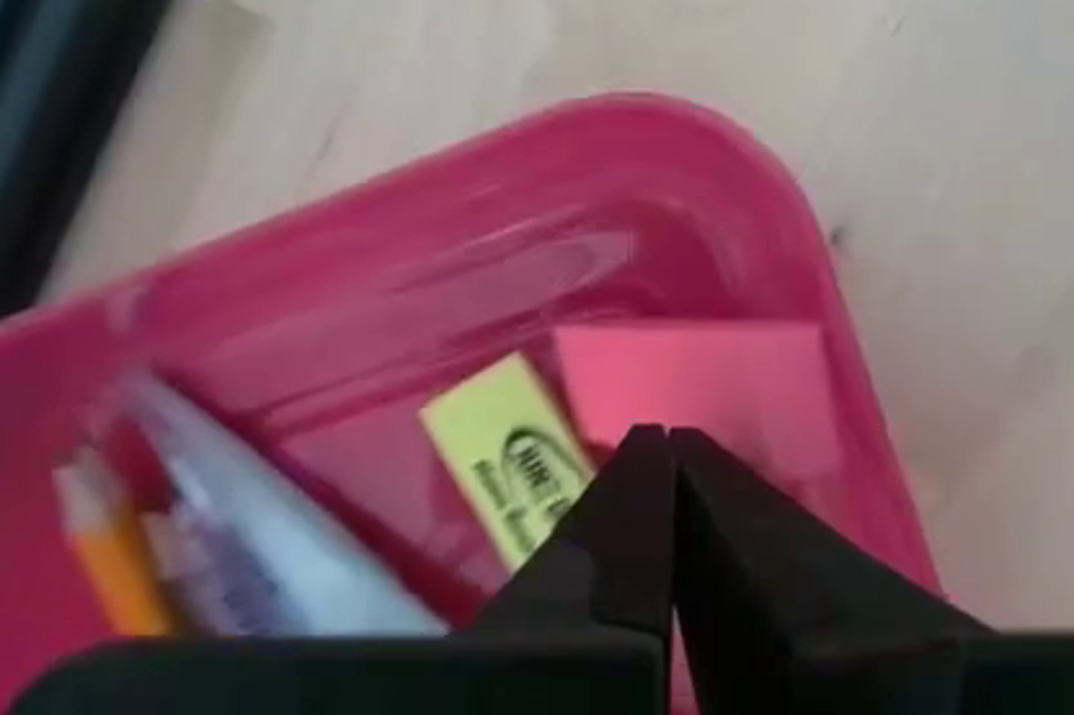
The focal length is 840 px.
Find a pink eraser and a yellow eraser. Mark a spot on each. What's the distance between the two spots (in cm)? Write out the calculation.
Pink eraser: pixel (729, 378), depth: about 11.4 cm
Yellow eraser: pixel (512, 453), depth: about 13.8 cm
Difference in the image plane: about 3.5 cm
Depth difference = 13.8 - 11.4 = 2.4 cm
Straight-line distance = sqrt(difference in the image plane^2 + depth difference^2) = sqrt(3.5^2 + 2.4^2) = 4.2 cm
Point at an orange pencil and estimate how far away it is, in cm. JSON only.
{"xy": [99, 512], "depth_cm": 13.9}
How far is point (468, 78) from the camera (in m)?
0.143
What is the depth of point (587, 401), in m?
0.133
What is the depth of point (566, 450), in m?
0.136
